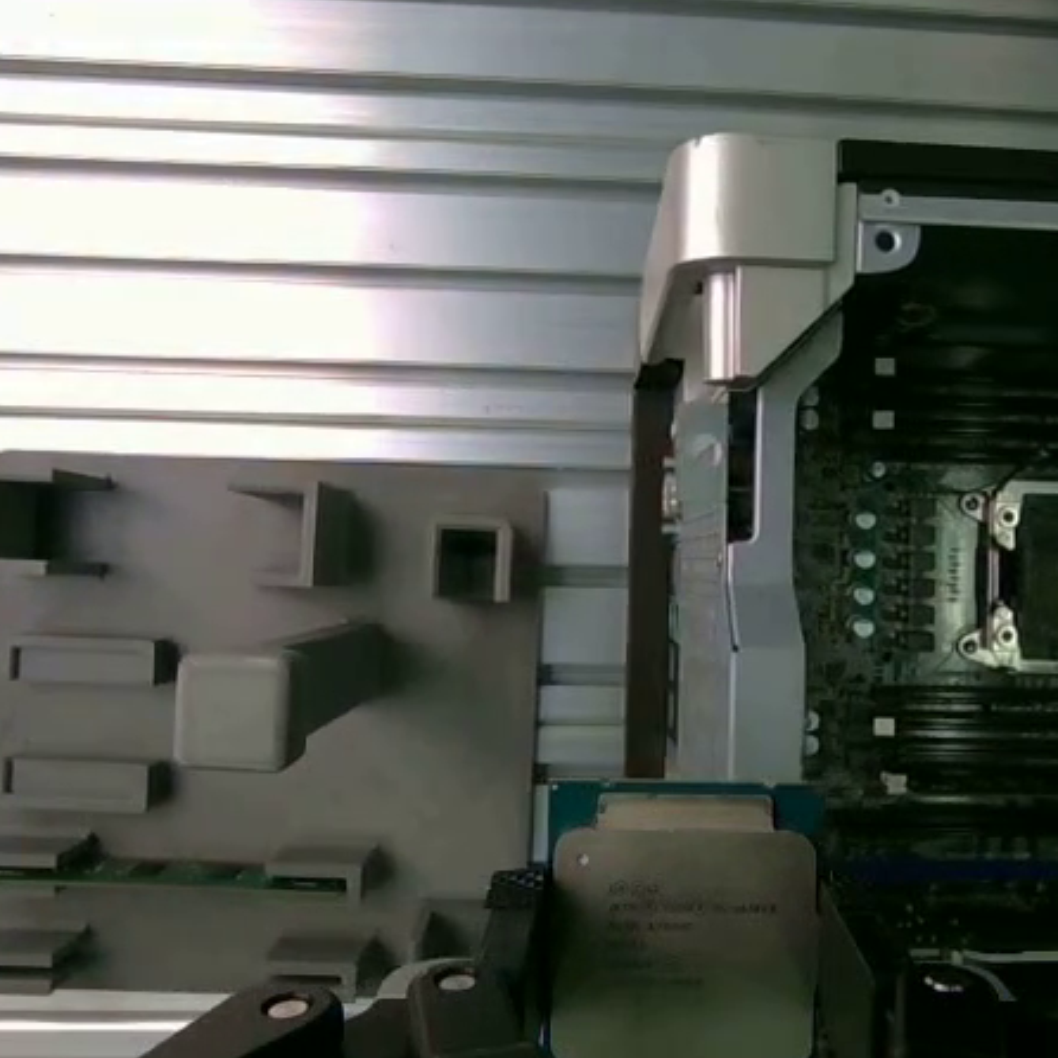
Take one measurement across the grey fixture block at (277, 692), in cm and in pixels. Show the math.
Actual span: about 3.0 cm
Opposite edges: (268, 646), (291, 762)
Span in pixels = sqrt((291 - 268)^2 + (762 - 646)^2) = 118 px
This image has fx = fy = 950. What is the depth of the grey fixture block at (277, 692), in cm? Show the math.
Distance from the camera = focal length * actual span / span in pixels = 950 * 3.0 / 118 = 24.2 cm
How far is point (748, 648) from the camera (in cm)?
21.3
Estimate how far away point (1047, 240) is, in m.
0.23
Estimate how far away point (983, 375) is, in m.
0.37
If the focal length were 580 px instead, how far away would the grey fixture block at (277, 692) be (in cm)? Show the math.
Distance from the camera = focal length * actual span / span in pixels = 580 * 3.0 / 118 = 14.7 cm
